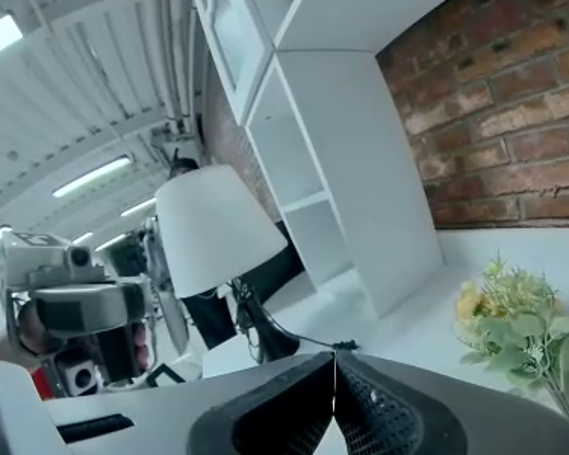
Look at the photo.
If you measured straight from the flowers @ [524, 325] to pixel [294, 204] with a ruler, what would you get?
The direct distance between the flowers @ [524, 325] and pixel [294, 204] works out to 45.3 cm.

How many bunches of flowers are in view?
There is one bunch of flowers.

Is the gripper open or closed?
It is closed.

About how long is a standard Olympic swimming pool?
An Olympic swimming pool is 50 metres long.

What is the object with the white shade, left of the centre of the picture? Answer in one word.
Lamp

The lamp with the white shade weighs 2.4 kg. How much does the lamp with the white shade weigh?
The lamp weighs 2.4 kg.

